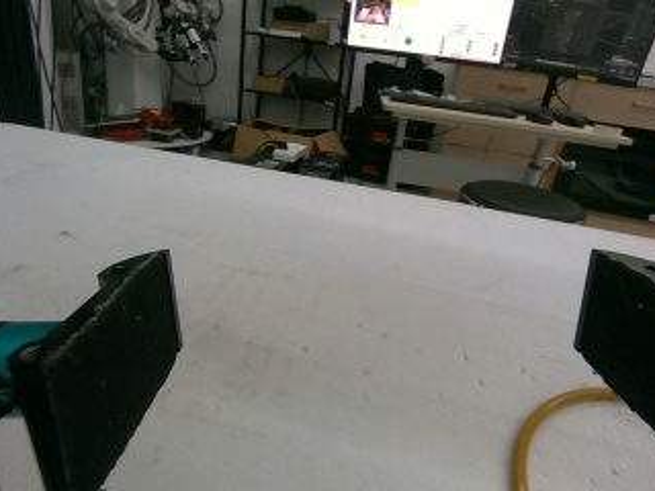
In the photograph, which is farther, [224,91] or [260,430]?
[224,91]

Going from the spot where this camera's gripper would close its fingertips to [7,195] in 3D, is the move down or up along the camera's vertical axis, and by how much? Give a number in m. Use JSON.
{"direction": "up", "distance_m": 0.046}

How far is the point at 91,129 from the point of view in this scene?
2.45 meters

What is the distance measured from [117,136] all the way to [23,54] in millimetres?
1465

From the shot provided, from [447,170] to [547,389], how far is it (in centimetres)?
173.5

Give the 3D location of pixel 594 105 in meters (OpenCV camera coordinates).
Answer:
(1.380, -0.725, 2.275)

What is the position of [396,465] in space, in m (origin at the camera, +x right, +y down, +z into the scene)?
(0.025, 0.080, 0.162)

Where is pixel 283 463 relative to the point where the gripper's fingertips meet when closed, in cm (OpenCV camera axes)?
(-2.5, 7.1, 4.4)

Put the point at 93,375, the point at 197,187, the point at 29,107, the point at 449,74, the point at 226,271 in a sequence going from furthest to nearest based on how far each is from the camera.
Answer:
1. the point at 449,74
2. the point at 29,107
3. the point at 197,187
4. the point at 226,271
5. the point at 93,375

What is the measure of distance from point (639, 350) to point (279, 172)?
0.45 metres

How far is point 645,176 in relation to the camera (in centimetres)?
237.8

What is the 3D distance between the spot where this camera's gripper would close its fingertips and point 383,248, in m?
0.23

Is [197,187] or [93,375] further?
[197,187]

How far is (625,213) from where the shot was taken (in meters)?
2.46

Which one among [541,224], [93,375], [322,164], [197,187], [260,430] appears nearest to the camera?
[93,375]

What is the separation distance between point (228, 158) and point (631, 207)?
250.7 cm

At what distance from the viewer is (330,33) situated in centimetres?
289.6

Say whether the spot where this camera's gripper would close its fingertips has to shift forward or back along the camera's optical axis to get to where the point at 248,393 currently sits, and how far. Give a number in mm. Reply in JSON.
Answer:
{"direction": "forward", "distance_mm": 72}

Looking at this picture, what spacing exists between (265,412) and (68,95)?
2.70m

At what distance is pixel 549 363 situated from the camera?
23.2 cm

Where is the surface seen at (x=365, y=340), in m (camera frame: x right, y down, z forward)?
(0.020, 0.049, 0.230)

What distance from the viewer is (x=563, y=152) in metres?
2.46

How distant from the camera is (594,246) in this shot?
1.342 feet

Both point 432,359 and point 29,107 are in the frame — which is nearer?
point 432,359

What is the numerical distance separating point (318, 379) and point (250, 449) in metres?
0.05

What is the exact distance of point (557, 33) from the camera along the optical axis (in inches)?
63.86

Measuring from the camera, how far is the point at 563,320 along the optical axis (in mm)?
276
